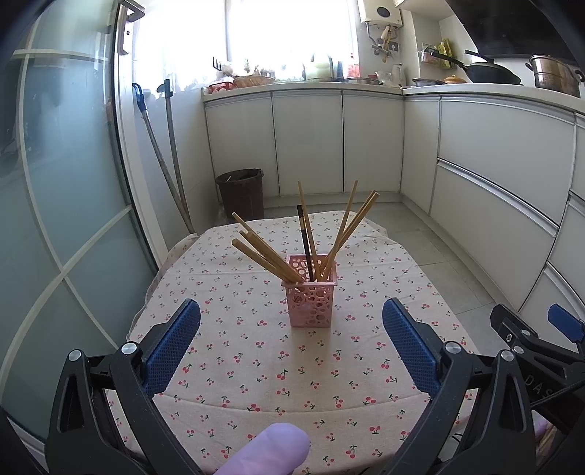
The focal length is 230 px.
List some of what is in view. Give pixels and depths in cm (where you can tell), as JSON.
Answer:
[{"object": "dark bin", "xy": [241, 192], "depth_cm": 110.3}, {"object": "pink perforated holder", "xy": [310, 294], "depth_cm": 32.0}, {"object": "frosted glass door", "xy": [55, 219]}, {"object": "cherry-print tablecloth", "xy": [256, 351], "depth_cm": 32.3}]

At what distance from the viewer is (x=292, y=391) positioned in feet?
0.853

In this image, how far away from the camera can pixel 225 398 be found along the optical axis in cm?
24.8

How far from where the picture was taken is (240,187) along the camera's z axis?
1.089 meters

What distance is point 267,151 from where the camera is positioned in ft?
4.163

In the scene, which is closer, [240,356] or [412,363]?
[412,363]

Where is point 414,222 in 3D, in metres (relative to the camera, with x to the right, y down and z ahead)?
(0.722, -0.096, 1.203)

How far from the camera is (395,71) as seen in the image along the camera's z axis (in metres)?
1.310

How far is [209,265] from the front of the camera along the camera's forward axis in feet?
1.743

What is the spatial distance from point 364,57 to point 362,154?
1.001m

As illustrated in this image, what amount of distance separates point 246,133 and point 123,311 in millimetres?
1147

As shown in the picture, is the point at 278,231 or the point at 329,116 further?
the point at 329,116

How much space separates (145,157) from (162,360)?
756 millimetres

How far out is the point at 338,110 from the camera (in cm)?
114.5

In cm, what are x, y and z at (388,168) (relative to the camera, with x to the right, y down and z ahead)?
(62.1, -45.6, 132.7)

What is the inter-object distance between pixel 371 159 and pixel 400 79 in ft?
2.762

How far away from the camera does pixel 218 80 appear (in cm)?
123.0

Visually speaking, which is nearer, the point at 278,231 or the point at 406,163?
the point at 278,231
